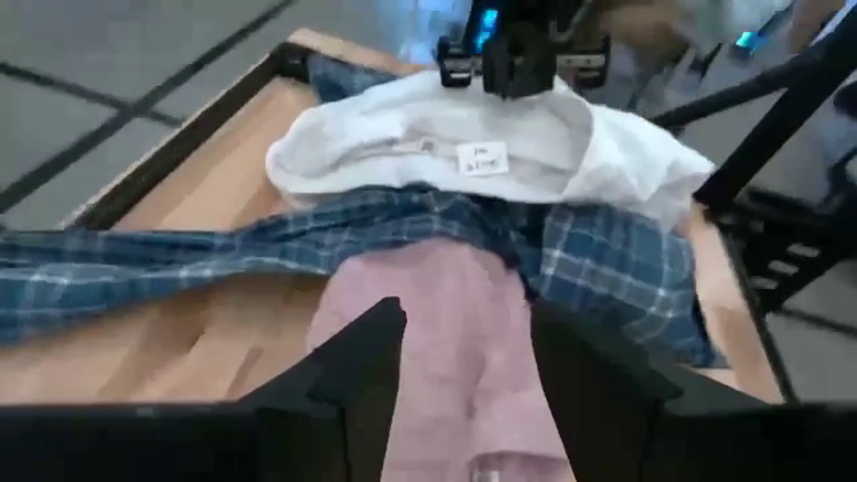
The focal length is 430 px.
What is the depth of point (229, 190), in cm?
51.0
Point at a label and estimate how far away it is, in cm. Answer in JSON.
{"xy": [484, 161], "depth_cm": 43.0}
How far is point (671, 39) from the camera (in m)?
2.226
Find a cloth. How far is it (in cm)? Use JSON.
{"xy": [472, 414], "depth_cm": 32.9}
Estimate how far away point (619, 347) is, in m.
0.077
